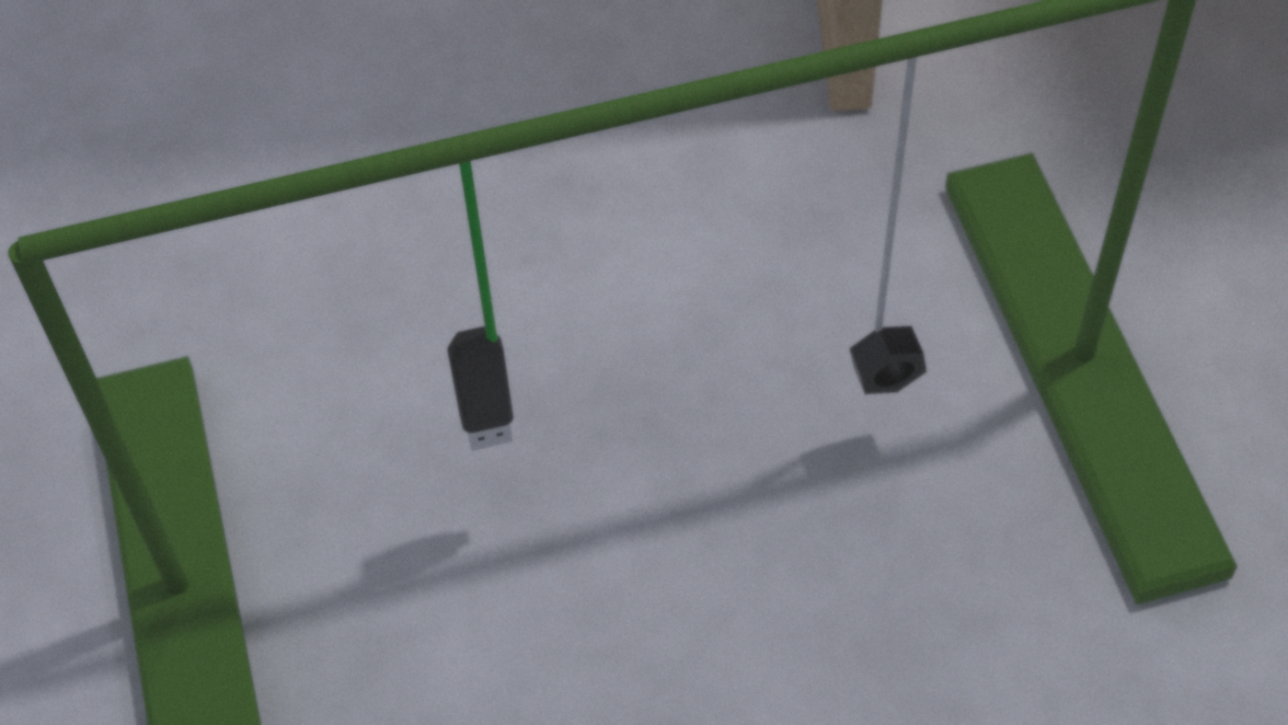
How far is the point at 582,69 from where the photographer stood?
0.72m

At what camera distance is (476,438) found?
0.58 m

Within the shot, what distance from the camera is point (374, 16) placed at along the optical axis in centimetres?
73.7

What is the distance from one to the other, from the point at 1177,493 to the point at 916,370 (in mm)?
87

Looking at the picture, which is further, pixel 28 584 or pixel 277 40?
pixel 277 40

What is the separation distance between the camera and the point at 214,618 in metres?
0.59

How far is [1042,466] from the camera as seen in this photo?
62.9cm

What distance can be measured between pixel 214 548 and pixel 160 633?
30mm

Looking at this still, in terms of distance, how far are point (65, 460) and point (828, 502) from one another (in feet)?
0.77

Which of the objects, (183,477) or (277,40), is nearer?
(183,477)

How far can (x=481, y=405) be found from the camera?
0.56 metres

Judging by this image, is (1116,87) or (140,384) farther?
(1116,87)

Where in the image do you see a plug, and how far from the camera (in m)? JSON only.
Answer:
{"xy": [481, 387], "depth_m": 0.555}

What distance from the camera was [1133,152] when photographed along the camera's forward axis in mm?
551

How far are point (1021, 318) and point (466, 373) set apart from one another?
19.2 cm

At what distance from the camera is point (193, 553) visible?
0.61 meters

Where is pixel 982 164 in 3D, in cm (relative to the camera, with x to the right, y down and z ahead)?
(11.3, -6.6, 69.4)

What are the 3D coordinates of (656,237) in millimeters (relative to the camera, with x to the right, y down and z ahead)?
(4, -41, 680)
